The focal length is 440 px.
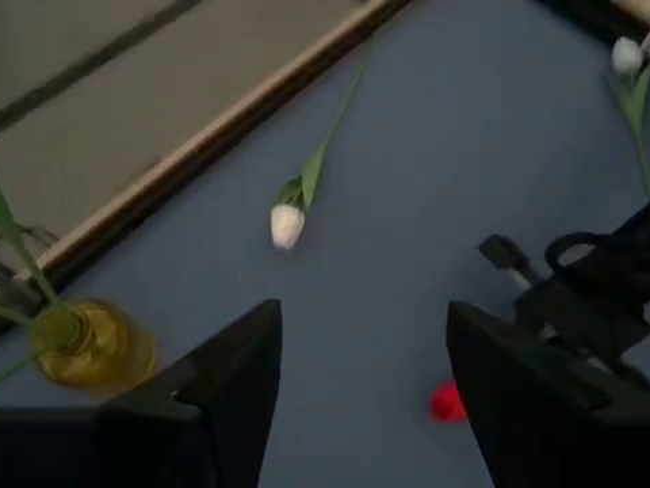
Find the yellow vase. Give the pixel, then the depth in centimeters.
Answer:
(88, 344), 29.3 centimeters

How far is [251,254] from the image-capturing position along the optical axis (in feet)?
1.446

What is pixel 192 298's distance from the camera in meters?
0.416

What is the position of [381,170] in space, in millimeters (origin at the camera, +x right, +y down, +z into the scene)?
(64, -84, 498)

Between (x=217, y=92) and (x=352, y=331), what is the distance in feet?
4.521

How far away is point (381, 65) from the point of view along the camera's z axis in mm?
562

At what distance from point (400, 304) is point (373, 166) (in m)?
0.162

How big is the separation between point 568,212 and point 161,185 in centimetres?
45.4

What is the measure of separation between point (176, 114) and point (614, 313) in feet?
4.939

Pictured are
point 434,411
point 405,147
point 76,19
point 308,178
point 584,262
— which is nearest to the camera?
point 584,262

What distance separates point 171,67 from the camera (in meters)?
1.598

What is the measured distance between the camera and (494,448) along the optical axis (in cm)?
8.2

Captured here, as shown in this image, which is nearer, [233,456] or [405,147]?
[233,456]

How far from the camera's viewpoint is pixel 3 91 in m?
1.474

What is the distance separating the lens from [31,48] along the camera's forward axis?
5.111ft

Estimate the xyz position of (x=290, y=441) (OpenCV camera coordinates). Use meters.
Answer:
(-0.030, 0.170, 0.377)

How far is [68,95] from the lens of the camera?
58.98 inches

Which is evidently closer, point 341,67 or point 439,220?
point 439,220
